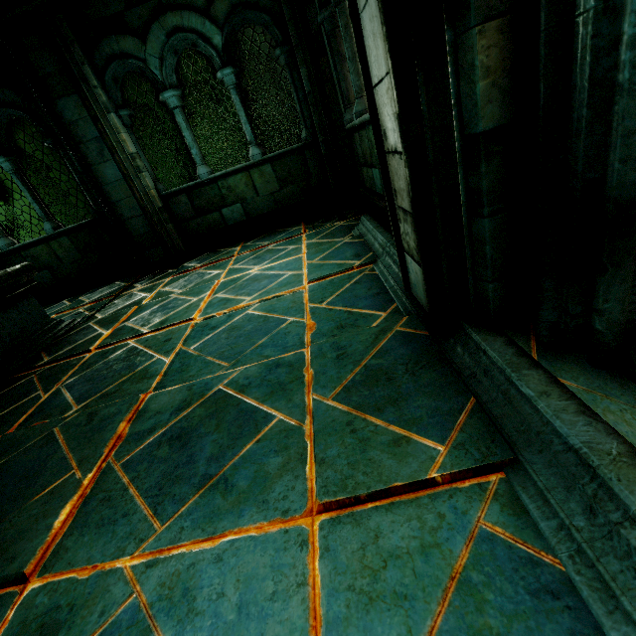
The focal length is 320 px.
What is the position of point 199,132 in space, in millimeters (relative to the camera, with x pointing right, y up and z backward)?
(-5873, 9166, -15727)

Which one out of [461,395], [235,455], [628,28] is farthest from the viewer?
[235,455]

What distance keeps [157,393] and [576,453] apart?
2211mm

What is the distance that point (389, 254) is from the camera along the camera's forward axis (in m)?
2.75

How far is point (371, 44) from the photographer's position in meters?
1.41

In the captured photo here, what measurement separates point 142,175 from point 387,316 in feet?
16.7

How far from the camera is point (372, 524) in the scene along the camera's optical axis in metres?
1.03

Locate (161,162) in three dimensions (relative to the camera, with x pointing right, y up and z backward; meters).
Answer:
(-7.29, 7.25, -14.82)

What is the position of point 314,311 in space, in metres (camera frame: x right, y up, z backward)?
(-0.03, 0.05, -2.49)

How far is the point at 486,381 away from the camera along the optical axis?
4.25ft

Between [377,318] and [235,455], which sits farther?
[377,318]

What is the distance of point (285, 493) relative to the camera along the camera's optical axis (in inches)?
47.9

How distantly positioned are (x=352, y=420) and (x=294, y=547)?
510 millimetres

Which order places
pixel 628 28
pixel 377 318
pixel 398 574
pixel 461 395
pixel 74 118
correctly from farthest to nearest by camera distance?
pixel 74 118 → pixel 377 318 → pixel 461 395 → pixel 398 574 → pixel 628 28

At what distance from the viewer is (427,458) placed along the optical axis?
1.13 meters

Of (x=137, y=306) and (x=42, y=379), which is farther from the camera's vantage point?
(x=137, y=306)

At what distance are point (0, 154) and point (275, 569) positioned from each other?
728cm

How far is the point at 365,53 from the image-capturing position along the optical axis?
1.51 metres

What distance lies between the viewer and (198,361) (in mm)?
2420

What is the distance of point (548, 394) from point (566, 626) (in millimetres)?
592

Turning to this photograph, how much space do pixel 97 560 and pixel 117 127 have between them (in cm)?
577

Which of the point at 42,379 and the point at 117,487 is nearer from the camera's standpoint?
the point at 117,487

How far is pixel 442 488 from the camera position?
1.06 meters
